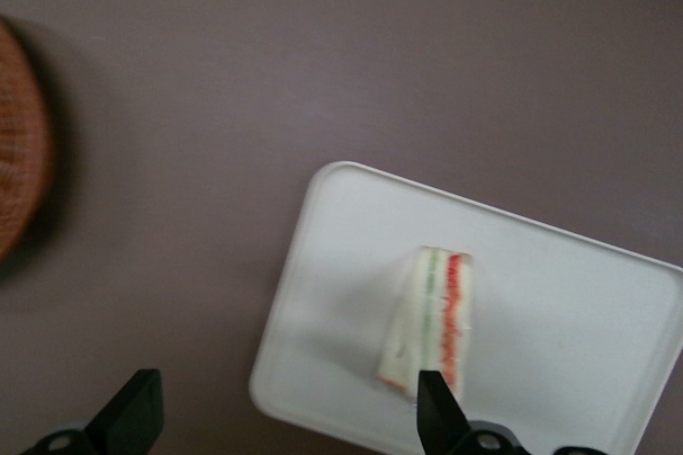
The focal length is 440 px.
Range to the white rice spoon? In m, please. I can't tell, because I don't see any white rice spoon.
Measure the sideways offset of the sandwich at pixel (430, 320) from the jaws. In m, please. Should be 0.115 m right.
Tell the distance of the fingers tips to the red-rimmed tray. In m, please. There isn't a red-rimmed tray in this view.
